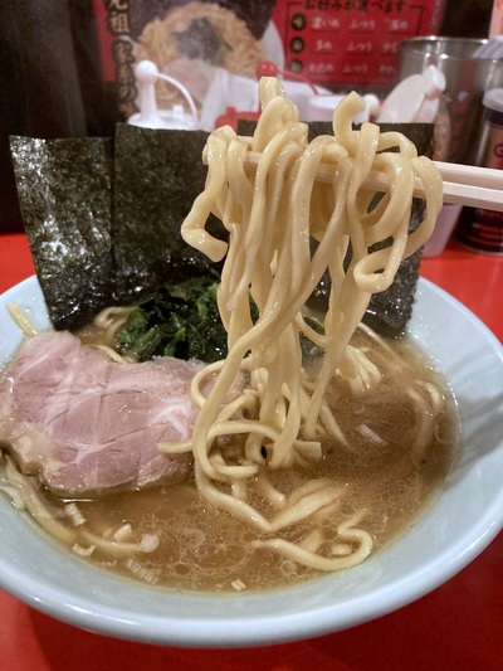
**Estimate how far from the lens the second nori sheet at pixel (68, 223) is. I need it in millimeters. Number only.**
377

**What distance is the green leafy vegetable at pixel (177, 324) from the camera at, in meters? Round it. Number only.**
0.37

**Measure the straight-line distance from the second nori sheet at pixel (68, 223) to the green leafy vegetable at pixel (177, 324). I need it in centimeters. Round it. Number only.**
7

